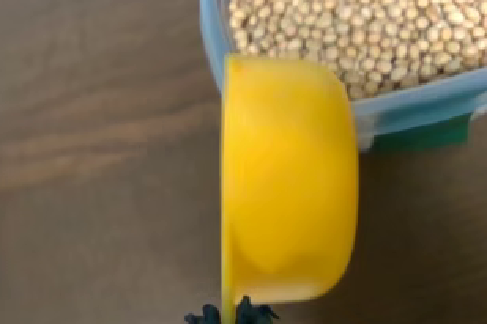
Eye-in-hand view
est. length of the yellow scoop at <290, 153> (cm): 5.6
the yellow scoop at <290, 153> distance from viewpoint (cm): 10.8
